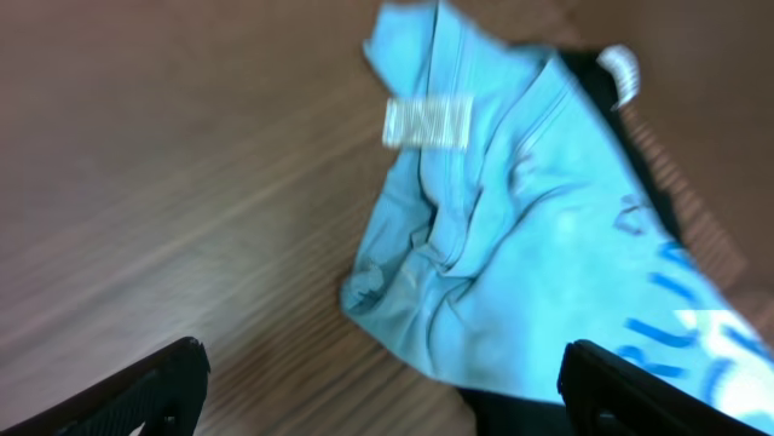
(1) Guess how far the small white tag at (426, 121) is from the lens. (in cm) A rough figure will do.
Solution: 21cm
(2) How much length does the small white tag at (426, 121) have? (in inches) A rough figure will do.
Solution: 2in
